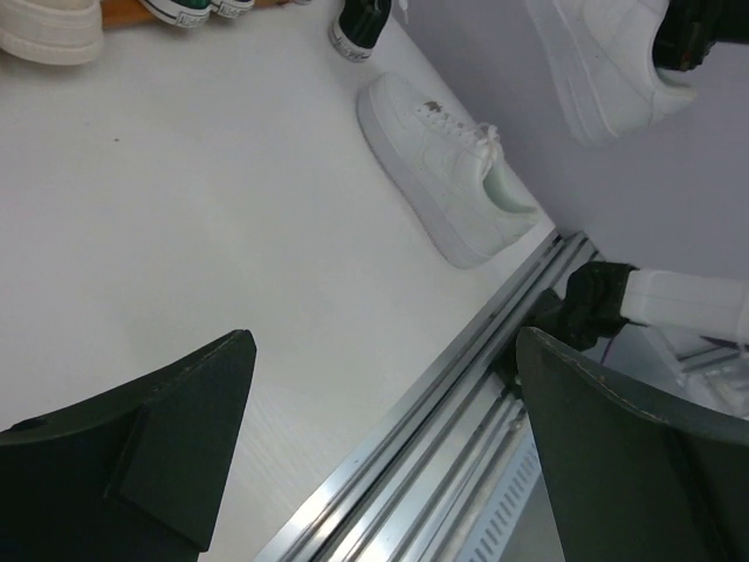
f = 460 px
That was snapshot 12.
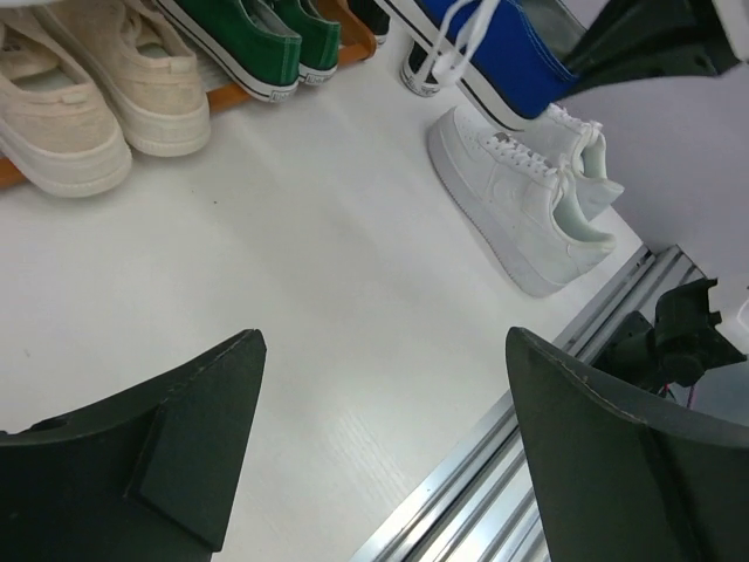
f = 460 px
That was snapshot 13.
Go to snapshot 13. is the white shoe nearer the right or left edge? right
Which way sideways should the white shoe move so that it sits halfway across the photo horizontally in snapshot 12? right
